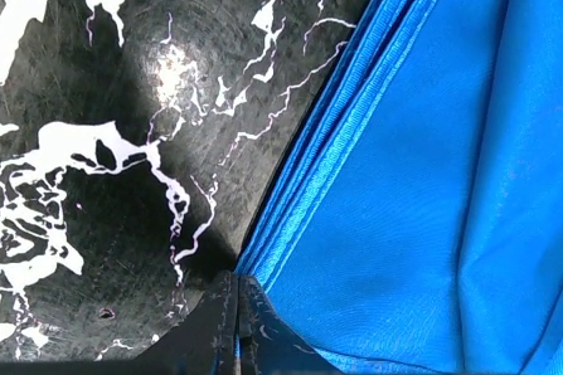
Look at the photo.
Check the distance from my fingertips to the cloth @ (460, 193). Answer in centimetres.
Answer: 8.0cm
